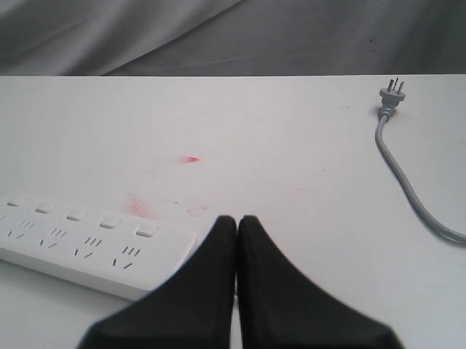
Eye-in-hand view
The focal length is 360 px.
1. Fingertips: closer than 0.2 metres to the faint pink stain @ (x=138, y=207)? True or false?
False.
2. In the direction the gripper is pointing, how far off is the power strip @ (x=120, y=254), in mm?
The power strip @ (x=120, y=254) is 165 millimetres ahead.
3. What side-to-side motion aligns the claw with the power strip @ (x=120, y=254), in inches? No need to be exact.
Approximately 4 inches left.
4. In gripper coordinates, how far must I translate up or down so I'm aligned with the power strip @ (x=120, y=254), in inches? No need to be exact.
You'd move 4 inches down.
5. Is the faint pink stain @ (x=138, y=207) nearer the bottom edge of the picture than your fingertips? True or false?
False.
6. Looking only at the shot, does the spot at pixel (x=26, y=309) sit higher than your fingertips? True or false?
False.
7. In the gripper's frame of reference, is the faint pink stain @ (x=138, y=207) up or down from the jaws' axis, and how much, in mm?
The gripper should go 120 millimetres down.
